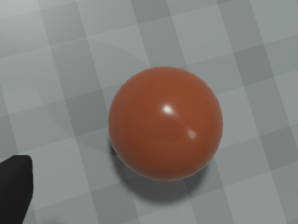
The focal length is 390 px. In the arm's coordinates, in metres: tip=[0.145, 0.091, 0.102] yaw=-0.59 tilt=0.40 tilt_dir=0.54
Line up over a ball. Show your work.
Ball: at (165, 123)
Spot straight below the gripper: (138, 165)
Offset right in the picture ≈ 0.007 m
Offset up in the picture ≈ 0.014 m
Picture right, in the arm's axes = (cos(yaw), sin(yaw)) = (cos(-0.59), sin(-0.59)) = (0.831, -0.556)
Picture up, in the arm's axes = (-sin(yaw), cos(yaw)) = (0.556, 0.831)
Move = offset right · picture right + offset up · picture up = 0.007 · (0.831, -0.556) + 0.014 · (0.556, 0.831) = (0.014, 0.008) m
Target = tip + move = (0.145, 0.091) + (0.014, 0.008) = (0.159, 0.099) m
Length of the move = √(0.014² + 0.008²) = 0.016 m
Lined up before the move (within 0.02 m)? 0.016 < 0.02, so yes
